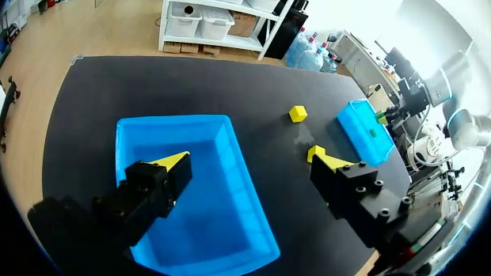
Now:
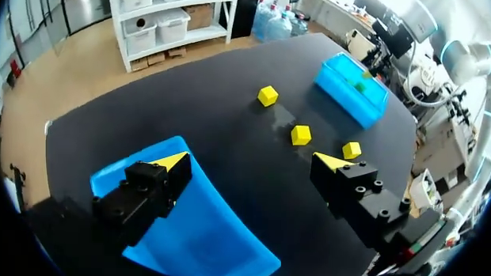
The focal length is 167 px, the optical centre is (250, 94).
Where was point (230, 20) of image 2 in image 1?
[268, 39]
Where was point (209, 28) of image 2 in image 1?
[247, 39]
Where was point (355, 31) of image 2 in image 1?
[379, 85]
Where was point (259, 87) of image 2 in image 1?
[293, 104]
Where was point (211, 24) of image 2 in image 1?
[249, 36]
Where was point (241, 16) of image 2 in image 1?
[280, 38]
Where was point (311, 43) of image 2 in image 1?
[341, 82]
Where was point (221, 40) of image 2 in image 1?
[254, 55]
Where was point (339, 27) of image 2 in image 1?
[365, 77]
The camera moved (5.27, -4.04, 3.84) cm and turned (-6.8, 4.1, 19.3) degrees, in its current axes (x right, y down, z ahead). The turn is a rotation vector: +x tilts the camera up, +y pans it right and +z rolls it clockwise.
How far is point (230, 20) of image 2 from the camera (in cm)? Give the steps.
Match in image 1: (268, 39)
Lens distortion: too large to triangulate
Estimated depth ≈ 158.6 cm
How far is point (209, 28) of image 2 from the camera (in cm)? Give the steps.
Match in image 1: (247, 39)
Lens distortion: too large to triangulate
Estimated depth ≈ 166.4 cm
